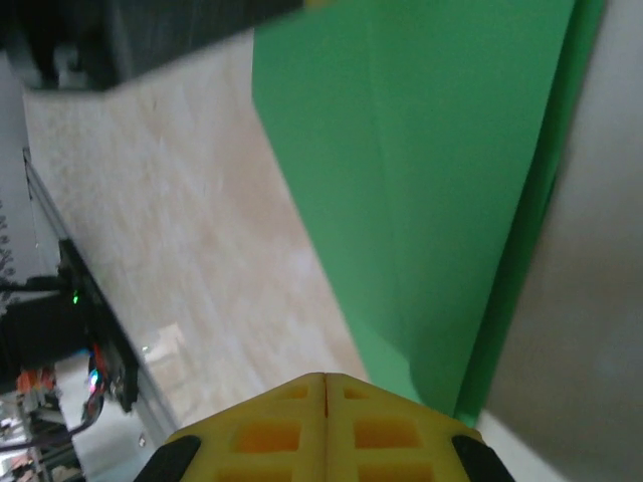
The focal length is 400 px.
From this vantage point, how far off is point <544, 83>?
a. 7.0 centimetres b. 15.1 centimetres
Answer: a.
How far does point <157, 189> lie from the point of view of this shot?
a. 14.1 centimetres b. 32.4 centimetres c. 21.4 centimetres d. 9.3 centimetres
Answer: c.
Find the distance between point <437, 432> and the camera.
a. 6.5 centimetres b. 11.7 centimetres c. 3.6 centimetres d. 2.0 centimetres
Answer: a.
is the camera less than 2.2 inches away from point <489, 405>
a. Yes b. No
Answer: b.
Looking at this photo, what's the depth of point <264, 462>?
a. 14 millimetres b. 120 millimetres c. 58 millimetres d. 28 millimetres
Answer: c.
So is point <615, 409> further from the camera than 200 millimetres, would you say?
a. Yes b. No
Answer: b.
